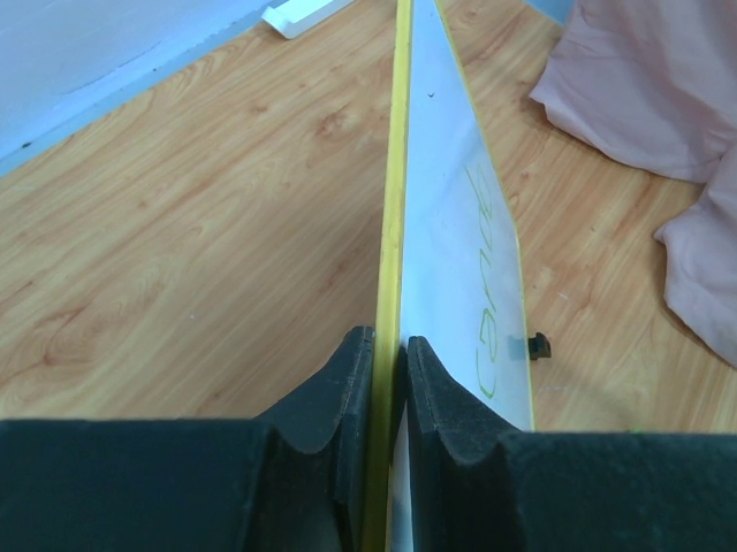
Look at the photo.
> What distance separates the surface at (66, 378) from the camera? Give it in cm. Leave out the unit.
35.7
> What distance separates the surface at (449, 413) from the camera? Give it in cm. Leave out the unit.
8.5
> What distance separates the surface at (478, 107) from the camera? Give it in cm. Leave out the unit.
54.8
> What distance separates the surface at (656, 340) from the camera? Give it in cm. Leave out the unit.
44.9
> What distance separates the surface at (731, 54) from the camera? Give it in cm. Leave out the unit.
45.7
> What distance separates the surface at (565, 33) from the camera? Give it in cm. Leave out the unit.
58.3
